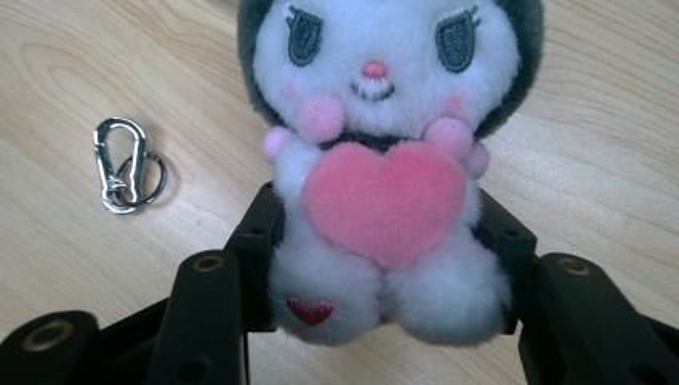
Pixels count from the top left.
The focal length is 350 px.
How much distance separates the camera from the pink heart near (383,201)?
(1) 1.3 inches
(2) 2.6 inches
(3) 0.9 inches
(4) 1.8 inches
(2) 2.6 inches
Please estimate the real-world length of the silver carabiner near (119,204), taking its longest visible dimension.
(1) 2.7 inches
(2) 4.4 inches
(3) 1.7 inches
(3) 1.7 inches
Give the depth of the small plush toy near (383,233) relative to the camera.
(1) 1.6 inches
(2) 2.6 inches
(2) 2.6 inches
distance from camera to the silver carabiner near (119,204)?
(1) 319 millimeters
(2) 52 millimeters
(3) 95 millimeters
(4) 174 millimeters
(4) 174 millimeters
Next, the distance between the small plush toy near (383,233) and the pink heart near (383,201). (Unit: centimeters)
0.6 centimeters
